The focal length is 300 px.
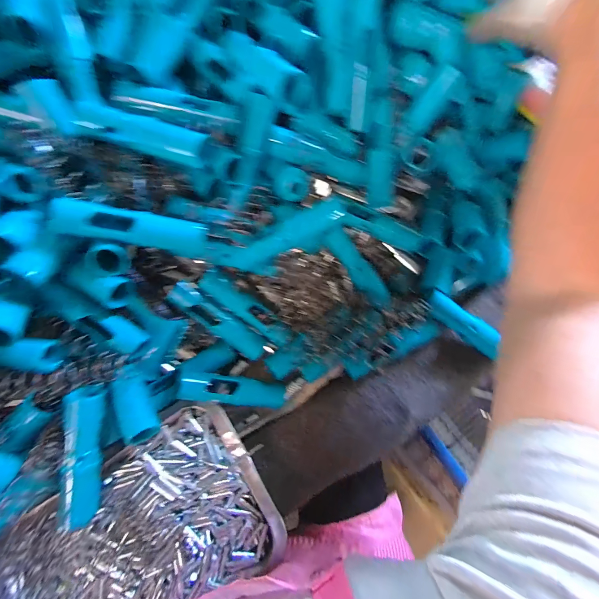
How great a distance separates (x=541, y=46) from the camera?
25.0 centimetres

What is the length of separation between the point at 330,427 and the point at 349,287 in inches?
6.78

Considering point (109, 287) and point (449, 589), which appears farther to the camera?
point (109, 287)

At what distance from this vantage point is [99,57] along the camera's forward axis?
0.300 metres

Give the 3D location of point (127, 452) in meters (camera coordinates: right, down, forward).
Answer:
(-0.177, 0.157, 0.311)

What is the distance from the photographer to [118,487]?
29.9 cm

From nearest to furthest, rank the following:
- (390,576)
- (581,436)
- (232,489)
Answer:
1. (581,436)
2. (390,576)
3. (232,489)

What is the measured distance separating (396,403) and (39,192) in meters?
0.423

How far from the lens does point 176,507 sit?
11.40 inches

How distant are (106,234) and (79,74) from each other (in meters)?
0.169

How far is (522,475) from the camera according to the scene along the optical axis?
0.169 m

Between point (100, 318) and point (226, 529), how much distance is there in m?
0.239

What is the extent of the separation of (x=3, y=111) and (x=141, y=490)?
1.274 feet

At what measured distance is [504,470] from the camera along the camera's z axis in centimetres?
17.7

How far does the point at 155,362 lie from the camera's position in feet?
1.044

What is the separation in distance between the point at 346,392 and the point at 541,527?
225 mm

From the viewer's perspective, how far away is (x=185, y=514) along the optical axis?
288 mm

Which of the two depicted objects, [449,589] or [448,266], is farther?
[448,266]

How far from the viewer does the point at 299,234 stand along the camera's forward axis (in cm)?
31.5

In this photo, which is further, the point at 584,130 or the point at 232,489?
the point at 232,489

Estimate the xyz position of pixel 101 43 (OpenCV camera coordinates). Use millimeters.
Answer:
(-196, -253, 300)

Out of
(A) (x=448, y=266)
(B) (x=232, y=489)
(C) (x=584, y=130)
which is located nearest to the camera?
(C) (x=584, y=130)

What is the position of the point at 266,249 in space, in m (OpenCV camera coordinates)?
(-0.034, -0.051, 0.311)
